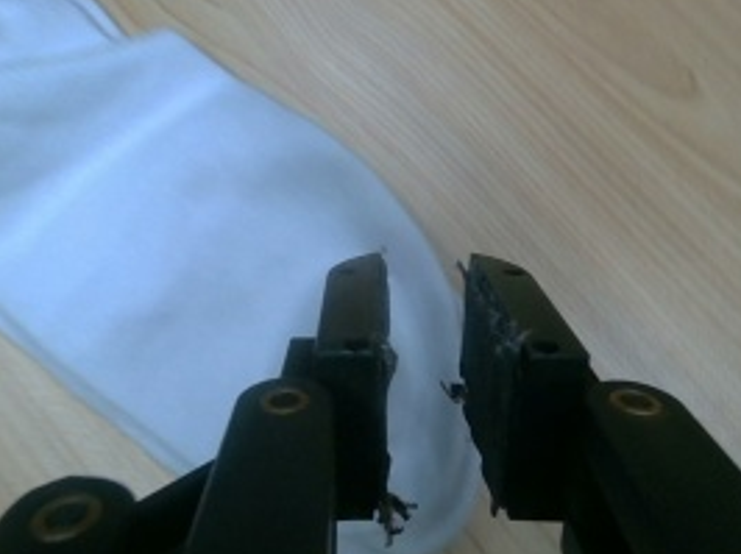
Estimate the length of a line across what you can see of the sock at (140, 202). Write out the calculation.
Real size ≈ 9.1 cm
Edge pixels: (42, 360), (223, 70)
Size in the image = √((223 - 42)² + (360 - 70)²) = 342 px
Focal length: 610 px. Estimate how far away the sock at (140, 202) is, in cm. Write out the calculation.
Depth = focal length × real size / size in the image = 610 × 9.1 / 342 = 16.2 cm
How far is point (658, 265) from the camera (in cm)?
17.2
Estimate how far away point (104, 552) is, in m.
0.05
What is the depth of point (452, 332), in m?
0.16
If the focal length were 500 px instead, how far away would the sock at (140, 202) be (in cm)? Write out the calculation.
Depth = focal length × real size / size in the image = 500 × 9.1 / 342 = 13.3 cm
